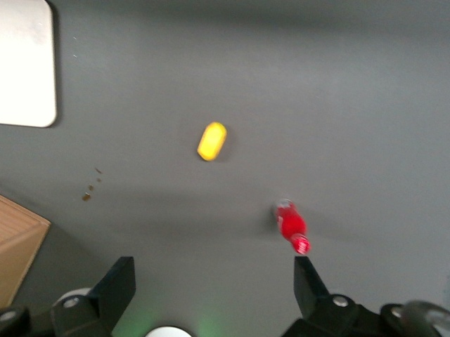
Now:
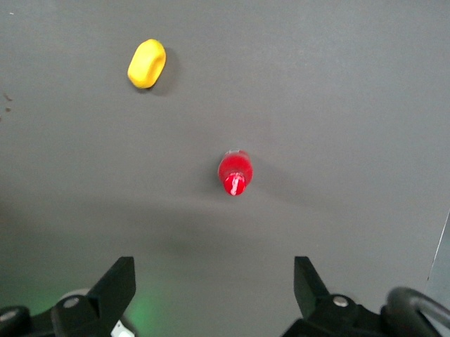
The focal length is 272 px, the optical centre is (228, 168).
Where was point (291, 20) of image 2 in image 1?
[323, 97]
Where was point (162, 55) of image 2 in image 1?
[225, 134]
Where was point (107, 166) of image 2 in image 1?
[180, 219]
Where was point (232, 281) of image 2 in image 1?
[283, 302]
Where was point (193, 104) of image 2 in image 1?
[248, 168]
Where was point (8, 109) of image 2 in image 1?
[99, 180]
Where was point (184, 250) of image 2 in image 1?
[244, 281]
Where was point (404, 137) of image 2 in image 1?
[418, 181]
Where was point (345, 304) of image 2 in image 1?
on the gripper
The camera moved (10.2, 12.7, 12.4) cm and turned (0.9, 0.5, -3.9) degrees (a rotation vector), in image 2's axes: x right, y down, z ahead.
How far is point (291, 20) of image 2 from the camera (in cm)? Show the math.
In image 1: (323, 97)
Lens distortion: small
With the camera's turn undone = (323, 97) rotated by (-0.9, -0.5, 3.9) degrees = (324, 108)
Disparity in y = 108 - 20 = 88 px
Pixels from centre = 108 - 168 = -60 px
Depth = (focal length * move down - pixels from centre * move ahead) / disparity = (272 * 12.7 - (-60) * 12.4) / 88 = (3454.4 - (-744)) / 88 = 4198.4 / 88 = 47.7 cm
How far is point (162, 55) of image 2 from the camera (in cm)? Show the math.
In image 1: (225, 134)
Lens distortion: small
With the camera's turn undone = (225, 134) rotated by (-0.9, -0.5, 3.9) degrees = (225, 138)
Disparity in y = 138 - 55 = 83 px
Pixels from centre = 138 - 168 = -30 px
Depth = (focal length * move down - pixels from centre * move ahead) / disparity = (272 * 12.7 - (-30) * 12.4) / 83 = (3454.4 - (-372)) / 83 = 3826.4 / 83 = 46.1 cm
